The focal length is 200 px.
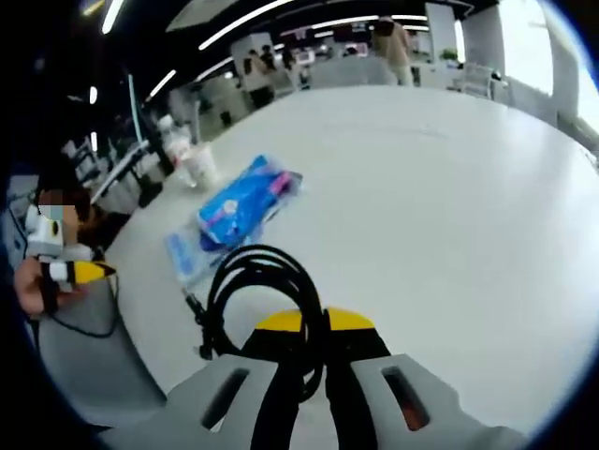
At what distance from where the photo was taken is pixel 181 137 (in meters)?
0.33

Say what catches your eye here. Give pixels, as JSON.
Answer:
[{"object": "coiled black cable", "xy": [252, 292]}]

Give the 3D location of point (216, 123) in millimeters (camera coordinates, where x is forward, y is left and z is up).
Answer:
(3757, 2069, 2176)

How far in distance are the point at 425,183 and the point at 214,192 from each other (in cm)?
35.4

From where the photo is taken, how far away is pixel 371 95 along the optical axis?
0.61m

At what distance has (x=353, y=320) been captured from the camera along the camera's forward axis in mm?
88

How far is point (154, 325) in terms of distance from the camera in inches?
6.68

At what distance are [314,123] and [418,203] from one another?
37.1 cm

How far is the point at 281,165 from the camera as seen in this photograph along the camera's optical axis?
1.141ft

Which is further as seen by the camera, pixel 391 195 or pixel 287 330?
pixel 391 195

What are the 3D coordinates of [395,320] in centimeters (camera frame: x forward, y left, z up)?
(13.4, -7.0, -8.0)

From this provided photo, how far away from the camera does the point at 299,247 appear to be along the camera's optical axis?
211 mm

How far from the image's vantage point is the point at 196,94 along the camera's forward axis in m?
3.18

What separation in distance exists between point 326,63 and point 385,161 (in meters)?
0.99

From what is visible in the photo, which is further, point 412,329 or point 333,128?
point 333,128

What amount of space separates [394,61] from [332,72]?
69.14 inches

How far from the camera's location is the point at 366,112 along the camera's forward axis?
1.514 feet

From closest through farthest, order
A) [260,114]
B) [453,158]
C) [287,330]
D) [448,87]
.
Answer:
[287,330]
[453,158]
[260,114]
[448,87]
